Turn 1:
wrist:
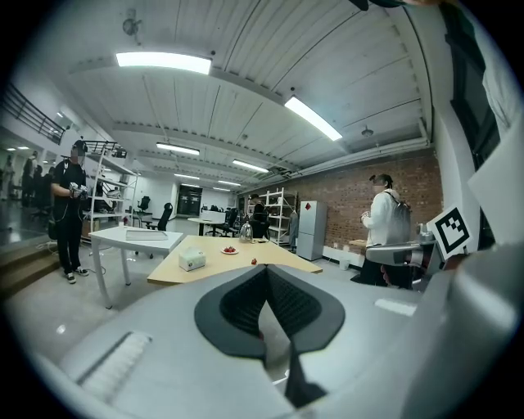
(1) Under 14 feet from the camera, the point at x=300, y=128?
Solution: Yes.
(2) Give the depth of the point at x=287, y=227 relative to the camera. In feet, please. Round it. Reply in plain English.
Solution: 14 feet or so.
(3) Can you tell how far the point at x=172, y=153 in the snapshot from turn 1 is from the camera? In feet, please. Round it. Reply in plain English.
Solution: It's roughly 10 feet from the lens.
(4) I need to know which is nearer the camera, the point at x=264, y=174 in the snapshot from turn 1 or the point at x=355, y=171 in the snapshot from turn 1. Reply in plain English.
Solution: Going with the point at x=355, y=171 in the snapshot from turn 1.
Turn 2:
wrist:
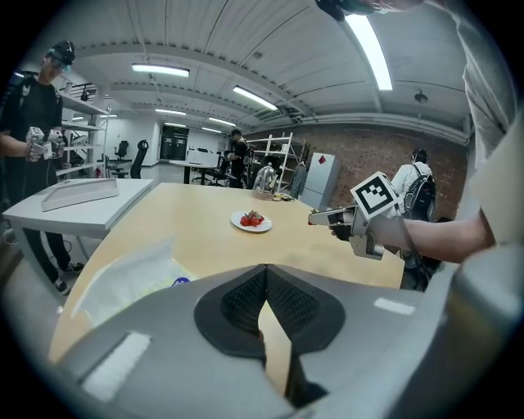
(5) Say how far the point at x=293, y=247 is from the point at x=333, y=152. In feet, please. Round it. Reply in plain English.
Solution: ~11 feet
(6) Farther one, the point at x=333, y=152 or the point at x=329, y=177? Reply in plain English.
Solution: It's the point at x=333, y=152.
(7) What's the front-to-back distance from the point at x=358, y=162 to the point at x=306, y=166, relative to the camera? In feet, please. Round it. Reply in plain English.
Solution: It's 3 feet farther away.
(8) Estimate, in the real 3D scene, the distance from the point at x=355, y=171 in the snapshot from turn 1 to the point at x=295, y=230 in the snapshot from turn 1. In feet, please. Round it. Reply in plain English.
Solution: That's roughly 7 feet.
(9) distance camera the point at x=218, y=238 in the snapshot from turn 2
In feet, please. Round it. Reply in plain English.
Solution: About 1 foot.
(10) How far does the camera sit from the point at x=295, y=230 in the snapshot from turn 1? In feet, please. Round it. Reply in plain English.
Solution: 11 feet, roughly.
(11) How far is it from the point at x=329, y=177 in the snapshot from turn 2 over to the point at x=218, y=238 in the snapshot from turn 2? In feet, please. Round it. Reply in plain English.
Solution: About 9 feet.
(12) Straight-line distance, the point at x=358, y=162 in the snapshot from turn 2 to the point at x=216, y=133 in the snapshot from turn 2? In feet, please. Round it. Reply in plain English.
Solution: Best guess: 18 feet.
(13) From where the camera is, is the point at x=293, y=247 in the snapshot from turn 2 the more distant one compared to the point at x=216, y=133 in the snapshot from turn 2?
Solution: No.
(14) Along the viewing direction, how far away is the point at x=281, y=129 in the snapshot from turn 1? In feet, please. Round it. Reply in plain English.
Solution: Close to 8 feet.
